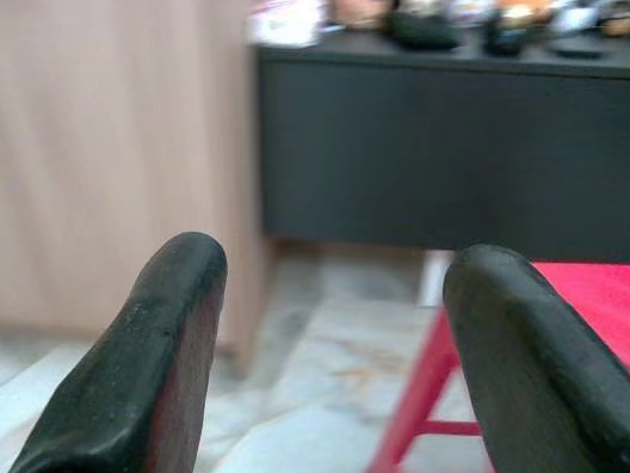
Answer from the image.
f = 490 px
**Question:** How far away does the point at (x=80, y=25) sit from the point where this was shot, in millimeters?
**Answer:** Looks like 575 millimeters.

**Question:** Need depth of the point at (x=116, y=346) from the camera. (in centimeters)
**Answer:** About 6.3 centimeters from the camera.

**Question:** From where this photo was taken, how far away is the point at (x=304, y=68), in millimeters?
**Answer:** Estimated at 761 millimeters.

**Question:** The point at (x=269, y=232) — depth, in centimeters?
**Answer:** 91.6 centimeters or so.

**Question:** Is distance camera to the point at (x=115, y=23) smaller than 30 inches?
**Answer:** yes

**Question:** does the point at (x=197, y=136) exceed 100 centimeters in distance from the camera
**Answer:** no

